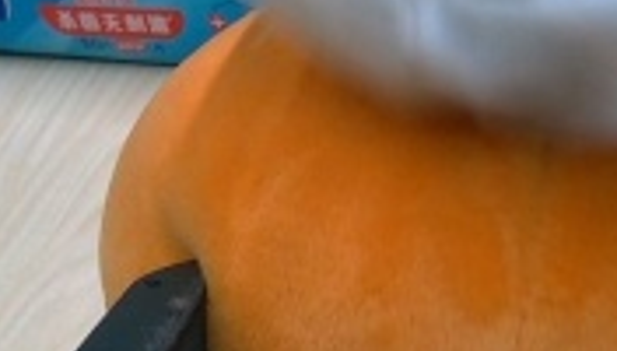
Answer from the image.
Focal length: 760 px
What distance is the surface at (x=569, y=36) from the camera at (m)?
about 0.065 meters
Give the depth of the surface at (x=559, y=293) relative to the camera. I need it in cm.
about 7.7 centimeters
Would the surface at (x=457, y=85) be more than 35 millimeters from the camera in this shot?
yep
